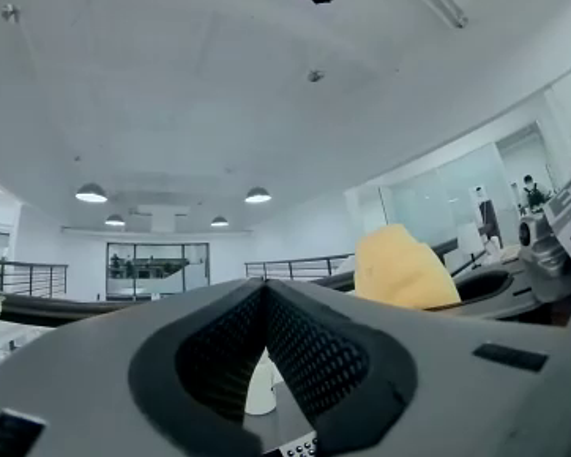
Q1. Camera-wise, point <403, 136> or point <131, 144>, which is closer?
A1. point <403, 136>

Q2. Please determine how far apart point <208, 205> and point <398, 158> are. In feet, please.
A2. 15.9

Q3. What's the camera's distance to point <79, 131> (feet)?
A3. 9.8

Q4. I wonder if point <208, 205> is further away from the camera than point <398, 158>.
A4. Yep

